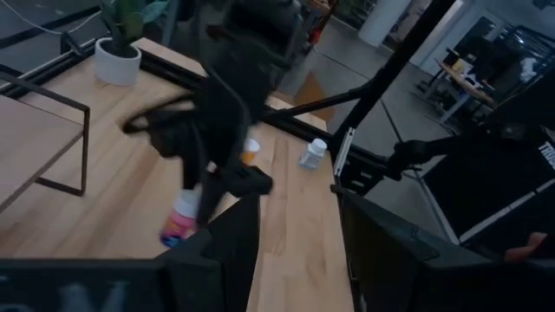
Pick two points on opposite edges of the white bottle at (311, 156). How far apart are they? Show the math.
Real size ≈ 8.9 cm
Opposite edges: (306, 168), (320, 140)
Size in pixels = √((320 − 306)² + (168 − 140)²) = 31 px
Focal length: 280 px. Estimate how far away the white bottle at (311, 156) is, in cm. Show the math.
Distance from the camera = focal length × real size / size in pixels = 280 × 8.9 / 31 = 80.4 cm
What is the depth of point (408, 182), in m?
3.112
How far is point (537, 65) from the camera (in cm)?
408.6
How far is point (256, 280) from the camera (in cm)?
48.8
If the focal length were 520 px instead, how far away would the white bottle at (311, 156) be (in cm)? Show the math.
Distance from the camera = focal length × real size / size in pixels = 520 × 8.9 / 31 = 149.3 cm
